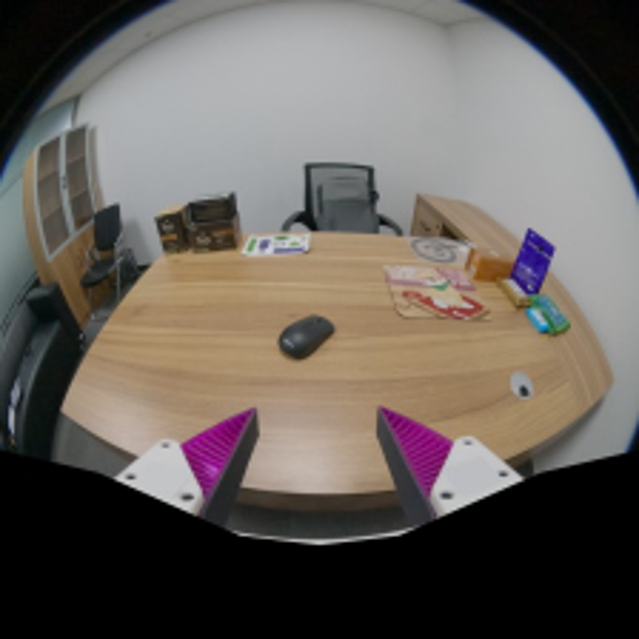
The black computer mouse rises 3.0 centimeters from the table.
